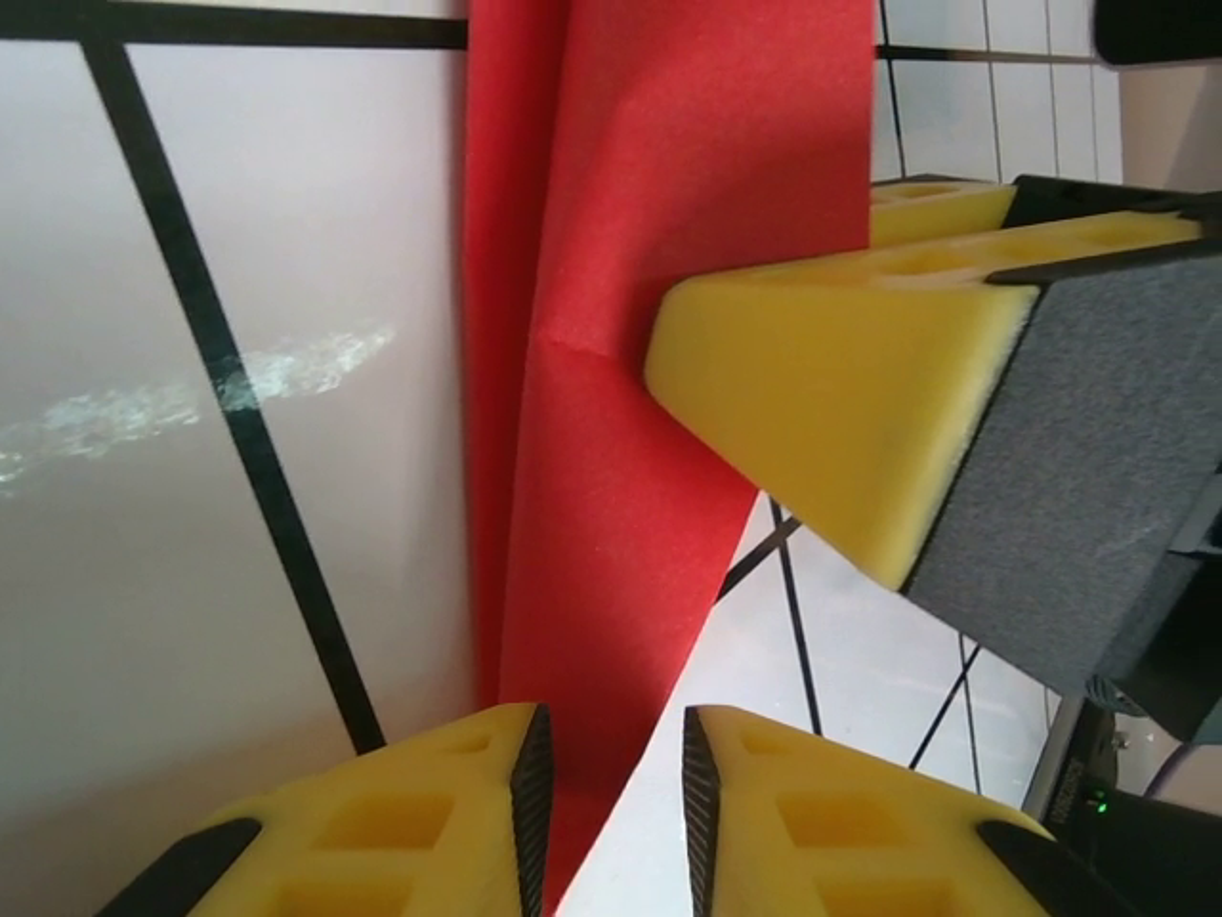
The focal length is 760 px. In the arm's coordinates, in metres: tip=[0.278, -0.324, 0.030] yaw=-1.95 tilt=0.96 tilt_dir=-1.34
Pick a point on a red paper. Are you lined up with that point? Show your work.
Red paper: at (707, 125)
Going straight down, the gripper lands at: (554, 719)
Error right in the picture: about 0.001 m
Error up in the picture: about 0.074 m
Picture right, in the arm's axes = (cos(yaw), sin(yaw)) = (cos(-1.95), sin(-1.95)) = (-0.370, -0.929)
Picture up, in the arm's axes = (-sin(yaw), cos(yaw)) = (0.929, -0.370)
Move = error right * picture right + error up * picture up = 0.001 * (-0.370, -0.929) + 0.074 * (0.929, -0.370) = (0.068, -0.028) m
New position = tip + move = (0.278, -0.324) + (0.068, -0.028) = (0.346, -0.352) m
Distance to move = sqrt(0.068^2 + (-0.028)^2) = 0.074 m
Lined up (within 0.02 m)? 0.074 >= 0.02, so no
